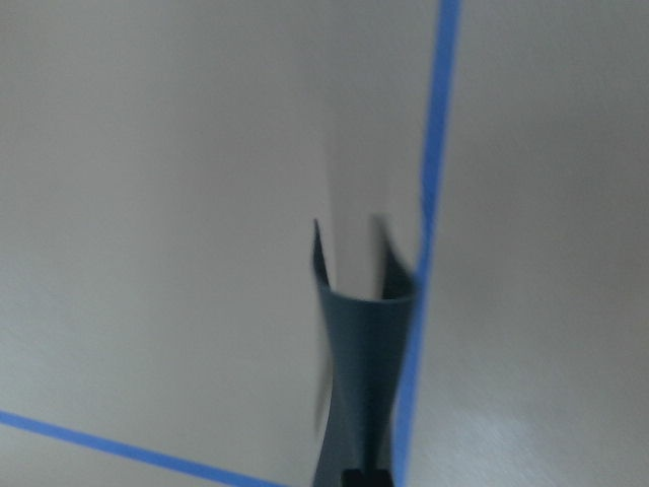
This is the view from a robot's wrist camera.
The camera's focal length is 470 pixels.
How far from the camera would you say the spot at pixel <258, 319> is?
0.300 metres
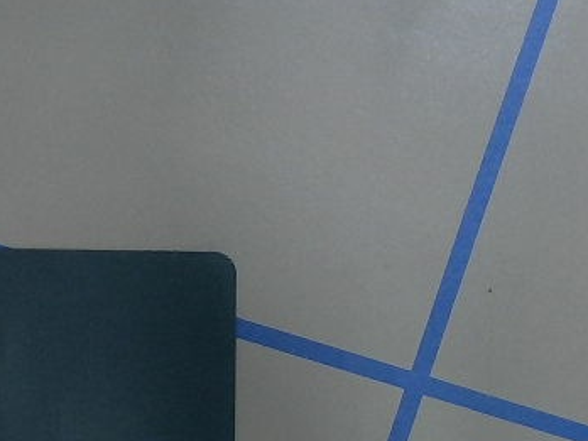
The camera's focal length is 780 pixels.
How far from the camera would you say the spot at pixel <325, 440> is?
0.398 metres
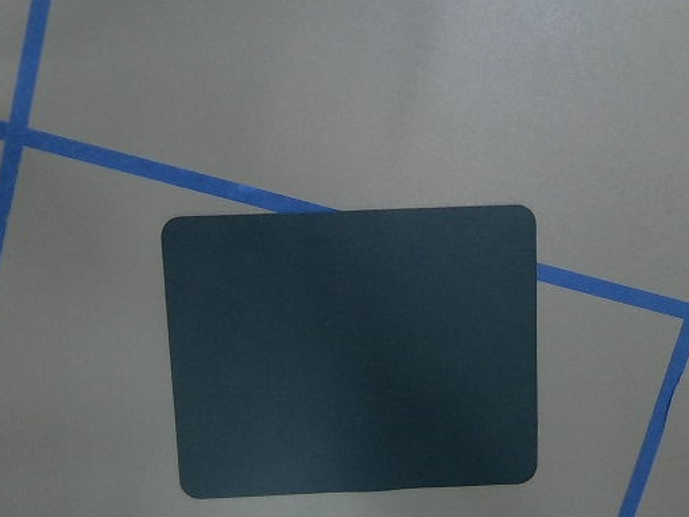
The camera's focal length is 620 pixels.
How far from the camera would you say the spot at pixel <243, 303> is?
0.355 metres
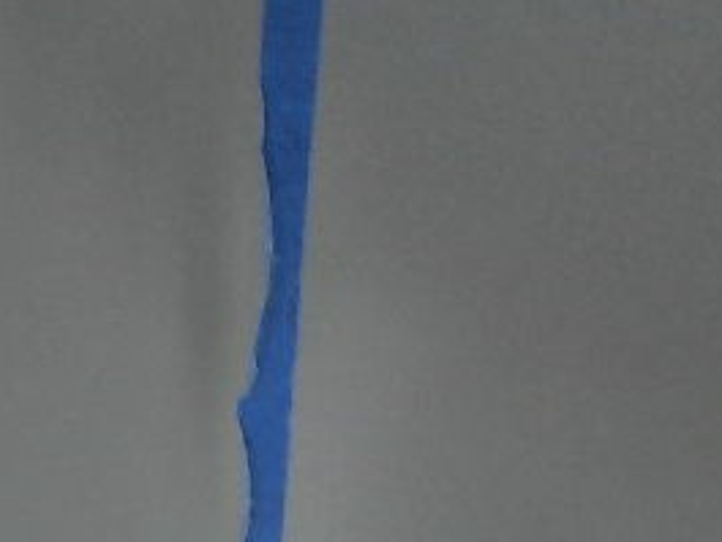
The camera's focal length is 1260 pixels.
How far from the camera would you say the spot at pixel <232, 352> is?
0.221 metres
